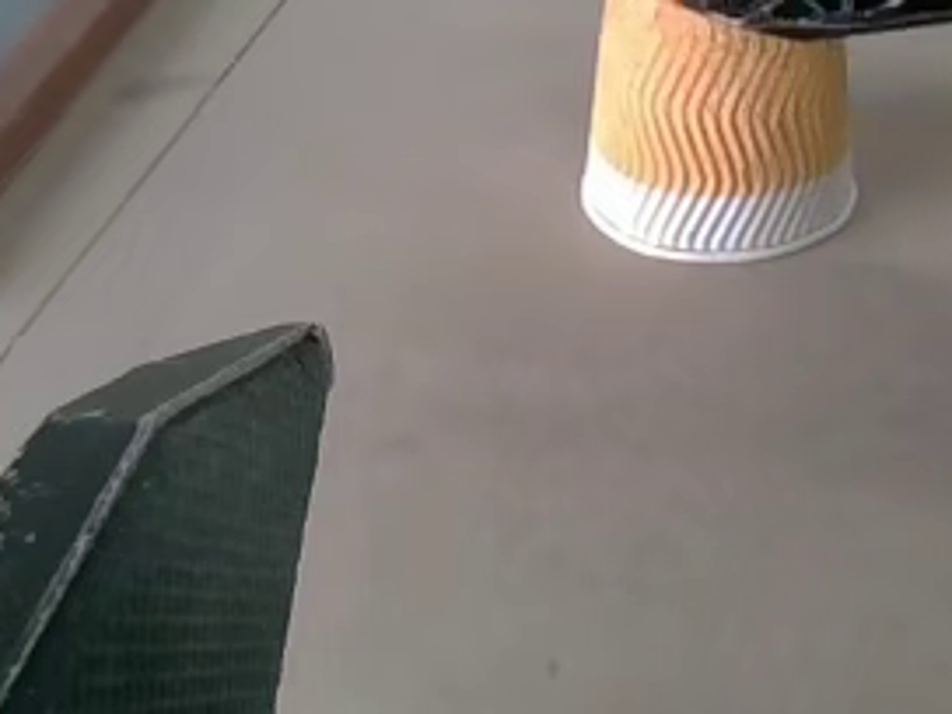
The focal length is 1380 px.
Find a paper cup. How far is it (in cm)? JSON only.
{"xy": [719, 120], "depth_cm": 33.8}
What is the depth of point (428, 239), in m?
0.366
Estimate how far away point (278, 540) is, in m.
0.089
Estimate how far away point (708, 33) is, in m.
0.322
